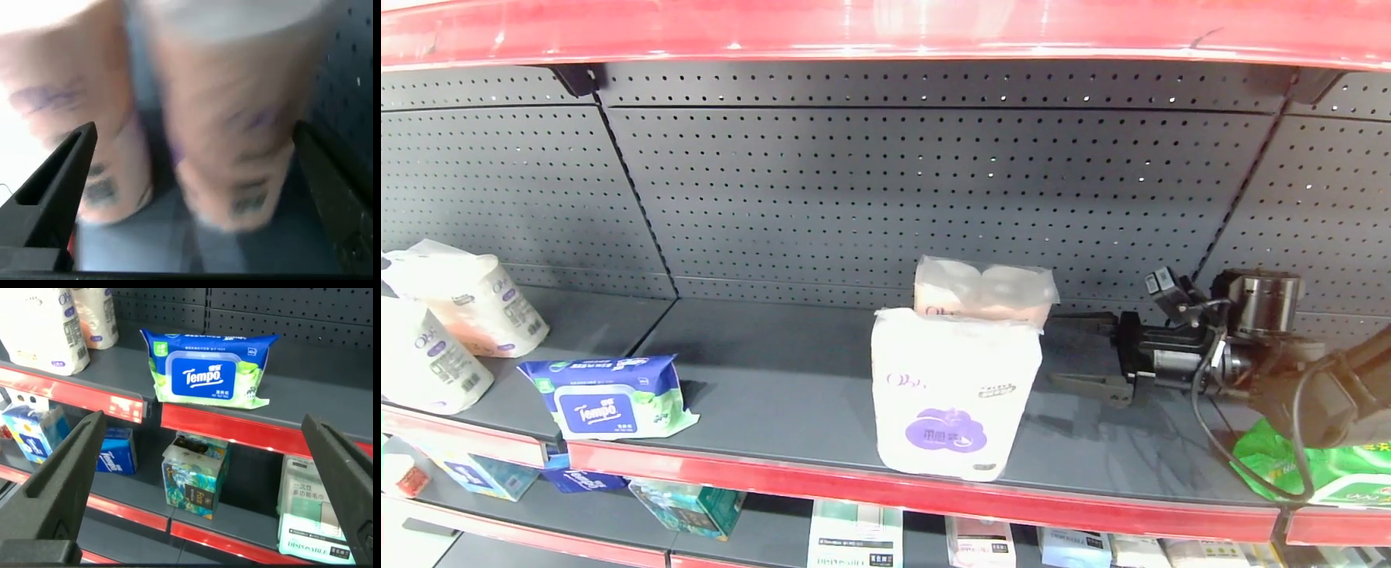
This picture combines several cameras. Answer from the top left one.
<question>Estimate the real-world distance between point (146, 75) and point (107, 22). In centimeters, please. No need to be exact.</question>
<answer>About 27 centimeters</answer>
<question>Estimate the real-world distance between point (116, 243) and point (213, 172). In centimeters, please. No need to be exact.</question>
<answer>About 11 centimeters</answer>
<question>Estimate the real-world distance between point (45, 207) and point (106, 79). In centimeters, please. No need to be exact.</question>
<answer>About 8 centimeters</answer>
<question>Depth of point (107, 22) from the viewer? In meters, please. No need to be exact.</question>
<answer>About 0.12 meters</answer>
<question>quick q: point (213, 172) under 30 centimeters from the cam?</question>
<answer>Yes</answer>
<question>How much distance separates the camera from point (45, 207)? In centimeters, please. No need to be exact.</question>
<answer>About 7 centimeters</answer>
